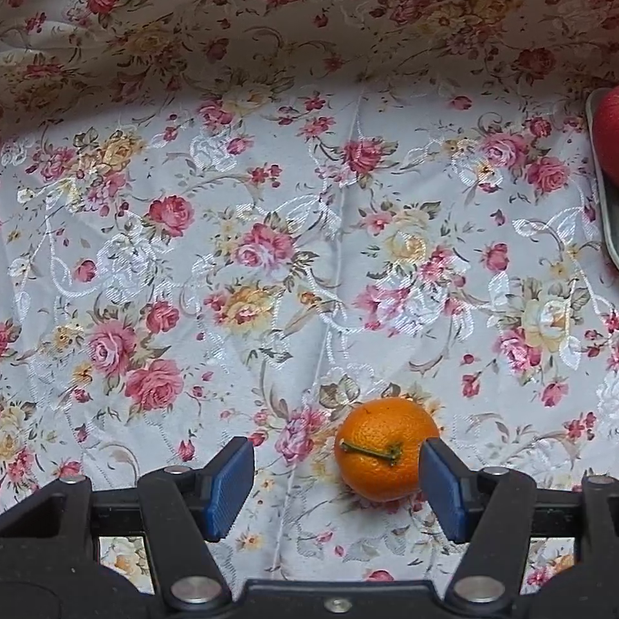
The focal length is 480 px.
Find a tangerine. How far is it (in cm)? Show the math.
Pixel: (379, 437)
Edge pixels: (363, 496), (401, 397)
Size in pixels = √((401 - 363)² + (496 - 397)²) = 106 px
True size ≈ 4.2 cm
Depth = focal length · true size / size in pixels = 480 · 4.2 / 106 = 19.0 cm
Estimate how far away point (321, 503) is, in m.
0.20
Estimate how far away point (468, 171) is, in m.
0.24
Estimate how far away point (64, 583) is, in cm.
5.4
